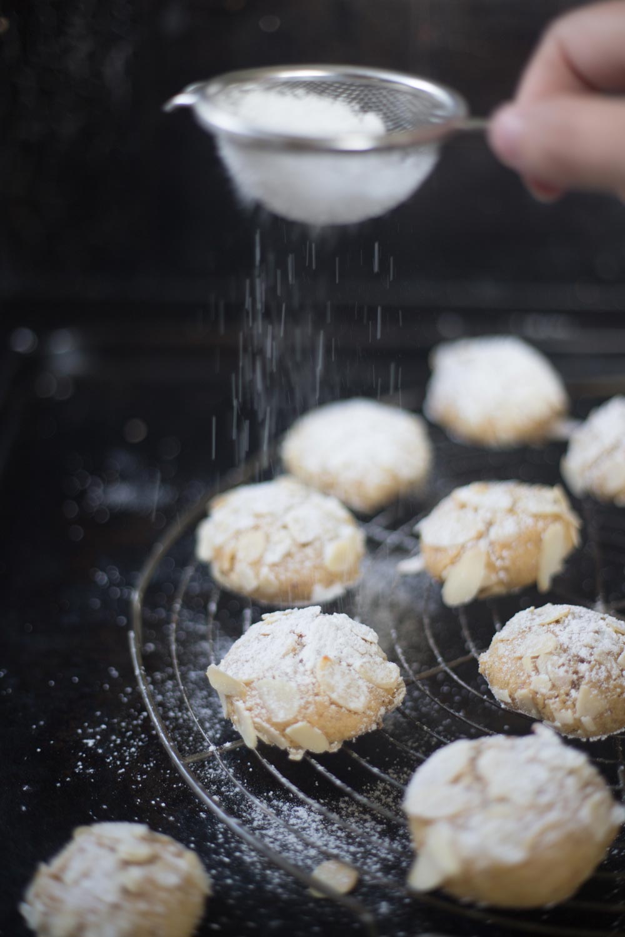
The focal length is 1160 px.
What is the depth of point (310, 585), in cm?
30.3
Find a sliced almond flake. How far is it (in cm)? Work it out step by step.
Location: (551, 555)
Endpoints: (542, 591), (559, 521)
Apparent size = √((559 - 542)² + (591 - 521)²) = 72 px
True size ≈ 1.9 cm
Distance from the camera = focal length × true size / apparent size = 1160 × 1.9 / 72 = 30.6 cm
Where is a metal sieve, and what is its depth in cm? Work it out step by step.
Location: (334, 157)
Endpoints: (165, 107), (482, 127)
Apparent size = √((482 - 165)² + (127 - 107)²) = 318 px
True size ≈ 8.5 cm
Distance from the camera = focal length × true size / apparent size = 1160 × 8.5 / 318 = 31.0 cm
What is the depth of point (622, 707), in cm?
26.8
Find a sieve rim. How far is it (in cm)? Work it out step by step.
Location: (317, 143)
Endpoints: (168, 104), (469, 112)
Apparent size = √((469 - 168)² + (112 - 104)²) = 301 px
True size ≈ 7.8 cm
Distance from the camera = focal length × true size / apparent size = 1160 × 7.8 / 301 = 30.1 cm
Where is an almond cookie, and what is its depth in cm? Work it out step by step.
Location: (305, 680)
Endpoints: (212, 684), (401, 678)
Apparent size = √((401 - 212)² + (684 - 678)²) = 189 px
True size ≈ 4.4 cm
Distance from the camera = focal length × true size / apparent size = 1160 × 4.4 / 189 = 27.0 cm
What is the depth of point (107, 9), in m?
0.35
